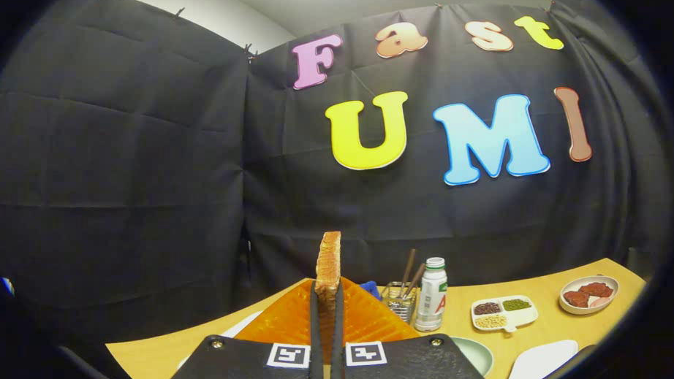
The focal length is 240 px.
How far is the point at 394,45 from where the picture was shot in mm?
818

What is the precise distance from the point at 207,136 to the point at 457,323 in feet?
3.821

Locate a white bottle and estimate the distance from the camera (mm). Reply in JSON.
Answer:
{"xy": [433, 293], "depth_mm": 401}

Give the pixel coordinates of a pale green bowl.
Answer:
[475, 353]

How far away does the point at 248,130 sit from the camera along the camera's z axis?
3.628ft

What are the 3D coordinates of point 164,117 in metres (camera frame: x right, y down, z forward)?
(-0.674, -0.324, 0.721)

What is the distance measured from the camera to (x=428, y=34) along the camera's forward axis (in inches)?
29.19

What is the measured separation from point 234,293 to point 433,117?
3.950 feet

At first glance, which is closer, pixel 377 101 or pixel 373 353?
pixel 373 353

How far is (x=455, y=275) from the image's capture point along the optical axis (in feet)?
2.187

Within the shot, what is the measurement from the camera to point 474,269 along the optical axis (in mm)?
641

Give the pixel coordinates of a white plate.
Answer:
[541,363]

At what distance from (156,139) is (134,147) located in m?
0.105

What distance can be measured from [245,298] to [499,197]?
1208 millimetres

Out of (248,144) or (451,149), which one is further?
(248,144)

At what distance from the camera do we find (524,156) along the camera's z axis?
0.575m

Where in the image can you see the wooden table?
(555, 296)

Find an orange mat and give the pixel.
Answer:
(365,323)

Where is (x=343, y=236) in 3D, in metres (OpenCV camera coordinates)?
(0.026, 0.200, 0.862)

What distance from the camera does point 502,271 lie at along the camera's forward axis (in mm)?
594

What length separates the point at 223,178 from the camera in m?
0.992

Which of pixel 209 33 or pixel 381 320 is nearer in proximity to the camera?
pixel 381 320
